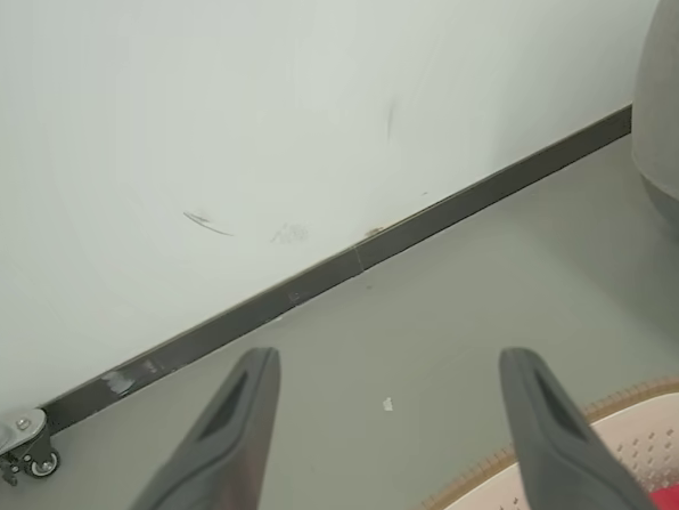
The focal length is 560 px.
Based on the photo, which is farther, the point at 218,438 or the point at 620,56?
the point at 620,56

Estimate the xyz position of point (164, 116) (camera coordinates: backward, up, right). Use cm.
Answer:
(-60.8, 14.1, -18.0)

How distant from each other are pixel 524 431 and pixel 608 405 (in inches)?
12.12

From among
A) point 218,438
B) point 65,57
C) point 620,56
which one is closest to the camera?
point 218,438

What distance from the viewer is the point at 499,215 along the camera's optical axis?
0.786m

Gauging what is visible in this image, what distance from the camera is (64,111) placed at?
576mm

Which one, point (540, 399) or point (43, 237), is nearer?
point (540, 399)

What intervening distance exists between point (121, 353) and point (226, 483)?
0.710 meters

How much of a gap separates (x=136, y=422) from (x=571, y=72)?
73.4cm

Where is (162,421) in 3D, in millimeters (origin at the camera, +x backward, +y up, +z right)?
(-703, -208, -218)

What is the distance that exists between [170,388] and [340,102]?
0.423 meters

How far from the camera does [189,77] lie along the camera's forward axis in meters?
0.597

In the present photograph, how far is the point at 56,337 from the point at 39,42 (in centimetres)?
33.2

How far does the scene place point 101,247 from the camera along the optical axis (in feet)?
2.153

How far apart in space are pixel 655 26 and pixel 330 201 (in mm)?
406

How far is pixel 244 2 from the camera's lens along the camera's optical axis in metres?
0.578

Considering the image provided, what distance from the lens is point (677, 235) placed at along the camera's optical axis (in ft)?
2.128

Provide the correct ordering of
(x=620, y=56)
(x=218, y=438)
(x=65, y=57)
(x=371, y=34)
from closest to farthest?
(x=218, y=438) < (x=65, y=57) < (x=371, y=34) < (x=620, y=56)

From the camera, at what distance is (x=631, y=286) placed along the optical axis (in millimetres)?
611

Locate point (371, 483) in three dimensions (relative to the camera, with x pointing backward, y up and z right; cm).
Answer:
(-53.8, -22.6, 3.1)

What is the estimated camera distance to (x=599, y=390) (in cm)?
52.4

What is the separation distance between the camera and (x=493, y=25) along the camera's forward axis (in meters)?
0.676

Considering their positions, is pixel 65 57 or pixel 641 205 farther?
pixel 641 205
